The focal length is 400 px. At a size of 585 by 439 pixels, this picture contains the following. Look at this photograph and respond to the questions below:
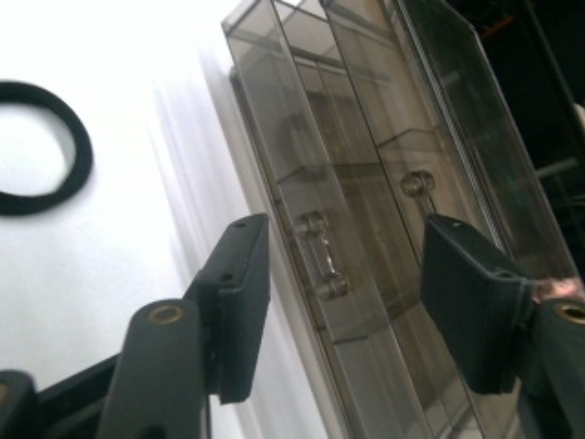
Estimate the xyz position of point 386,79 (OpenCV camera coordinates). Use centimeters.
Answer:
(4.1, -6.0, 16.9)

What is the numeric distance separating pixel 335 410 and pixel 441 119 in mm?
150

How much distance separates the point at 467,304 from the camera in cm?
7.5

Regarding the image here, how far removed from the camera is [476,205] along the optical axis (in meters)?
0.151

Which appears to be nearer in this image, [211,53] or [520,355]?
[520,355]

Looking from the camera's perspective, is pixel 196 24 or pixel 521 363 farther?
pixel 196 24

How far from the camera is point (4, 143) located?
0.141 meters

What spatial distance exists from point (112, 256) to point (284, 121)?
0.317ft

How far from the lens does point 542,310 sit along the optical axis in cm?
6.4

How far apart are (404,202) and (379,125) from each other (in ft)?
0.119

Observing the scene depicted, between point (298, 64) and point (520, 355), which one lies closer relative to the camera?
point (520, 355)

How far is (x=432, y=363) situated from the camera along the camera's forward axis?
162mm

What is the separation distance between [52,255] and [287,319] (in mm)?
108

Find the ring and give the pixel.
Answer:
(8, 145)

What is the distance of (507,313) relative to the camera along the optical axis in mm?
68

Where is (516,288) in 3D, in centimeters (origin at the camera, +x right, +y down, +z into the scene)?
(3.9, 1.2, 6.7)

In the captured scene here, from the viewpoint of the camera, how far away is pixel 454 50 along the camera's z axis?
192 mm

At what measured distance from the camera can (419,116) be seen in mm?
161
